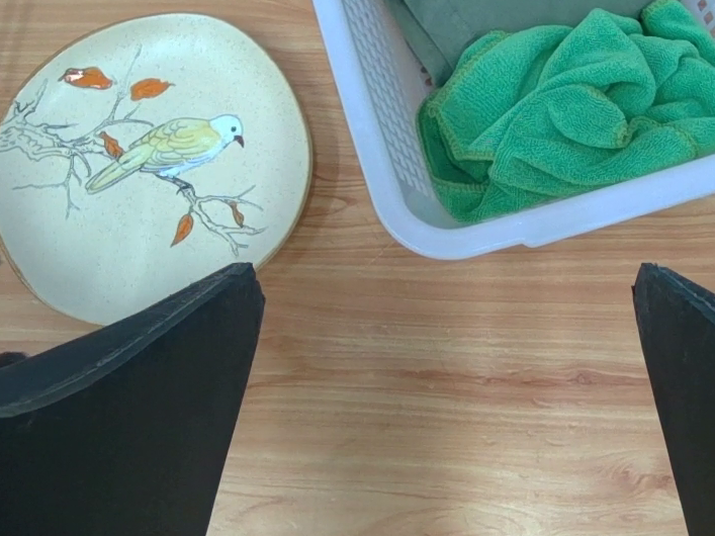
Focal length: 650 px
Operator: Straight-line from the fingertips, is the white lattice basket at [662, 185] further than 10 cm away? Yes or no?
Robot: yes
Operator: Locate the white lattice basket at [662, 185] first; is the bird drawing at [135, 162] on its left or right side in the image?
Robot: left
